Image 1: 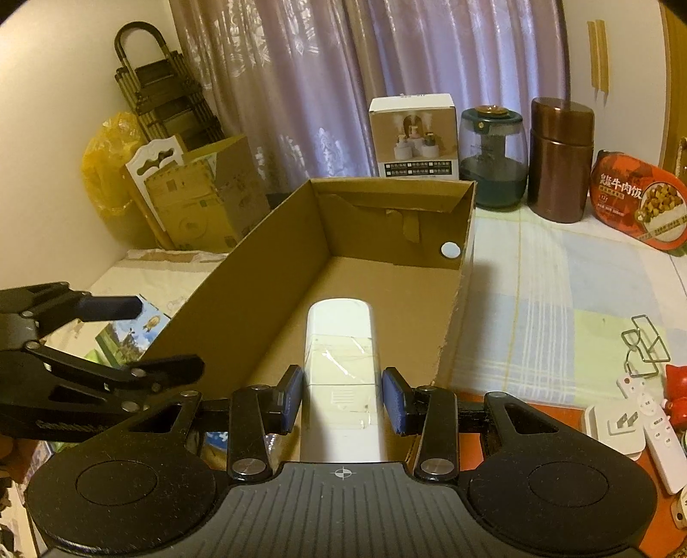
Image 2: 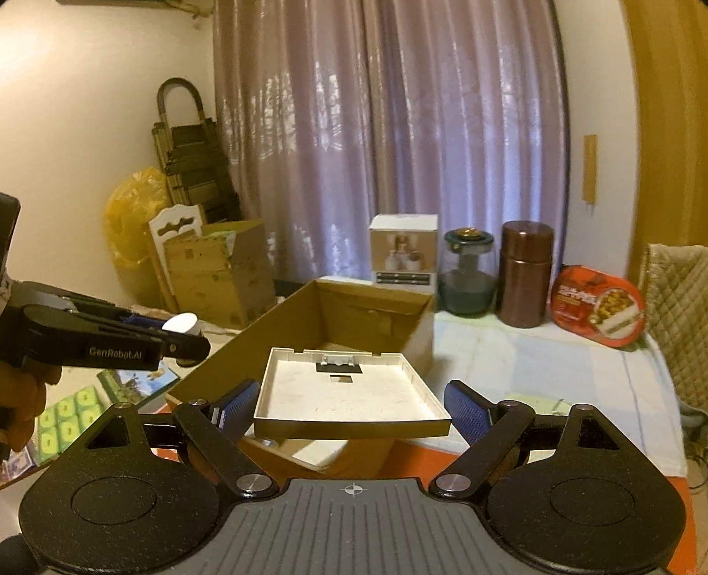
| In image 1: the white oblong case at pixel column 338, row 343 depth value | 152 mm |
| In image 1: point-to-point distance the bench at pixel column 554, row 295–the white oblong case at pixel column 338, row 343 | 324 mm |
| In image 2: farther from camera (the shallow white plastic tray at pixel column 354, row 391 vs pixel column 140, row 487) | the shallow white plastic tray at pixel column 354, row 391 |
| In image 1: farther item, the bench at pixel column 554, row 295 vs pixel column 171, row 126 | pixel column 171, row 126 |
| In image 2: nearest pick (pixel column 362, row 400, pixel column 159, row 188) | pixel column 362, row 400 |
